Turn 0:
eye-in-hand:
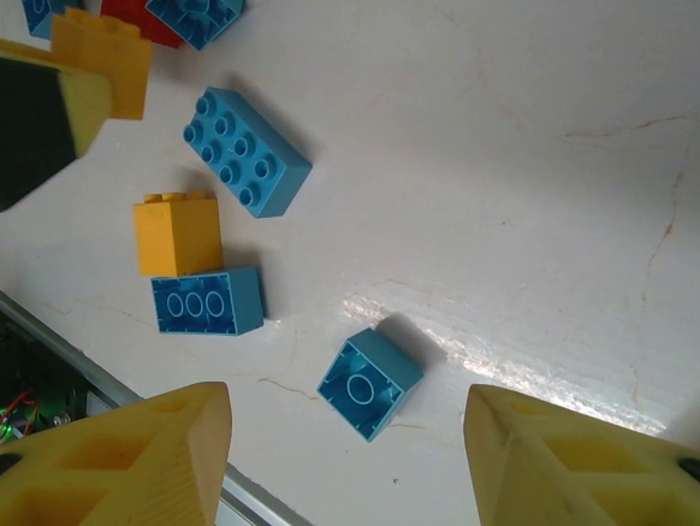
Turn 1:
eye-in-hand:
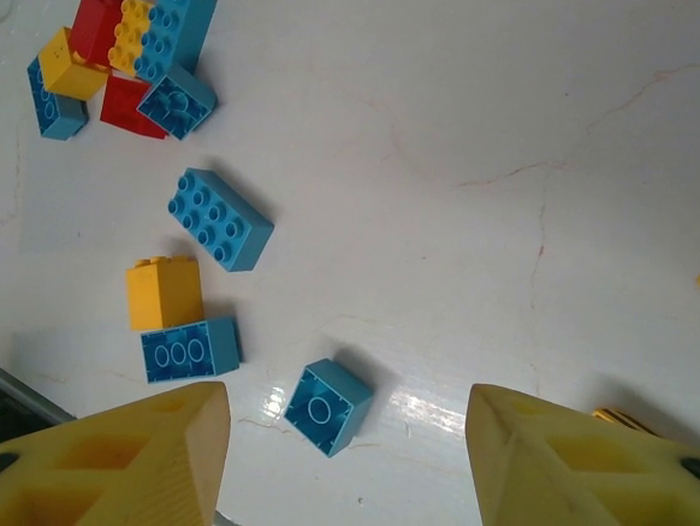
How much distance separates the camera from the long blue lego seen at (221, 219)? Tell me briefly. I'd estimate 262 millimeters.
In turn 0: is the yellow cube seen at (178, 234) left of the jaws Yes.
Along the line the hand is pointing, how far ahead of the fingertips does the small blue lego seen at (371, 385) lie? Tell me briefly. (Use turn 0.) Something like 75 millimeters.
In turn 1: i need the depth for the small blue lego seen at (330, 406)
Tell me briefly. That's 222 millimeters.
